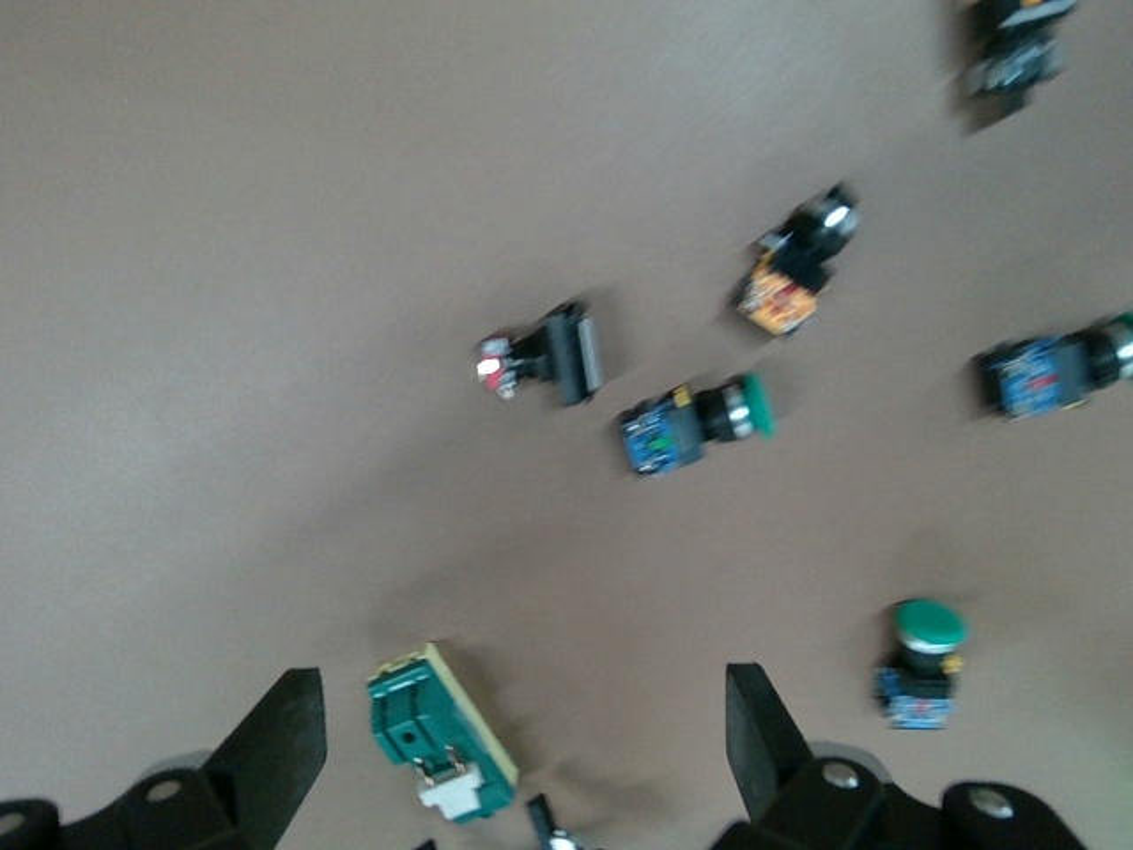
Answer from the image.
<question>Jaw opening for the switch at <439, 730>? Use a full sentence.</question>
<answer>The width of the switch at <439, 730> is 58 millimeters.</answer>
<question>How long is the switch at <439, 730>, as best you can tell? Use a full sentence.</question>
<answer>End to end, the switch at <439, 730> spans about 123 millimeters.</answer>
